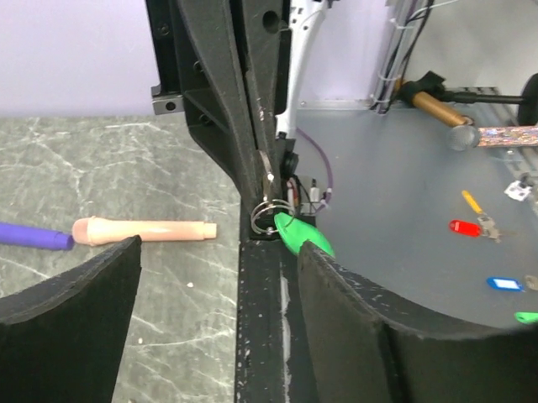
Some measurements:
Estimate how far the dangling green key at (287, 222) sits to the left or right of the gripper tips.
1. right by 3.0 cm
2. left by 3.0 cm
1

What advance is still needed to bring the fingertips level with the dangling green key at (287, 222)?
1.7 cm

